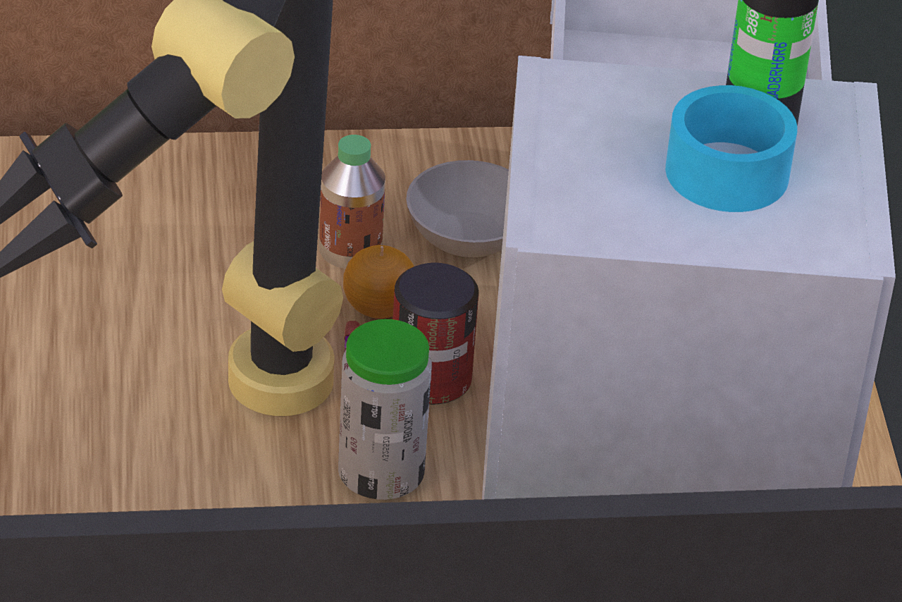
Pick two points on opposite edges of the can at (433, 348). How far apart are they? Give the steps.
Actual size ≈ 12.6 cm
Edges: (430, 404), (438, 263)
Apparent size = √((438 − 430)² + (404 − 263)²) = 141 px
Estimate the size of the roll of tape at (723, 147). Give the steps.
Actual size ≈ 9.2 cm
Edges: (669, 140), (792, 157)
Apparent size = √((792 − 669)² + (157 − 140)²) = 124 px
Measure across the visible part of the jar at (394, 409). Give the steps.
Actual size ≈ 7.3 cm
Edges: (340, 407), (427, 411)
Apparent size = √((427 − 340)² + (411 − 407)²) = 87 px
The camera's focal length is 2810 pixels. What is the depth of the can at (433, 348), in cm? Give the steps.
Distance from the camera = focal length × actual size ÷ apparent size = 2810 × 12.6 ÷ 141 = 251.1 cm
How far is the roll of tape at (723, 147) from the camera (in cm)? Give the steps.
Distance from the camera = focal length × actual size ÷ apparent size = 2810 × 9.2 ÷ 124 = 208.5 cm
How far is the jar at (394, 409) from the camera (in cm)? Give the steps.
Distance from the camera = focal length × actual size ÷ apparent size = 2810 × 7.3 ÷ 87 = 235.8 cm
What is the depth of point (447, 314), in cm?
242.9
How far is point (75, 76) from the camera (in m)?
2.79
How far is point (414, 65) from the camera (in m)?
2.82
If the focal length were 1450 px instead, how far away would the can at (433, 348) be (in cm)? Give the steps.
Distance from the camera = focal length × actual size ÷ apparent size = 1450 × 12.6 ÷ 141 = 129.6 cm
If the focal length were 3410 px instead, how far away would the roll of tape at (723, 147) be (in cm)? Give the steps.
Distance from the camera = focal length × actual size ÷ apparent size = 3410 × 9.2 ÷ 124 = 253.0 cm
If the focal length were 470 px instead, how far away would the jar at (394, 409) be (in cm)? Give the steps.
Distance from the camera = focal length × actual size ÷ apparent size = 470 × 7.3 ÷ 87 = 39.4 cm
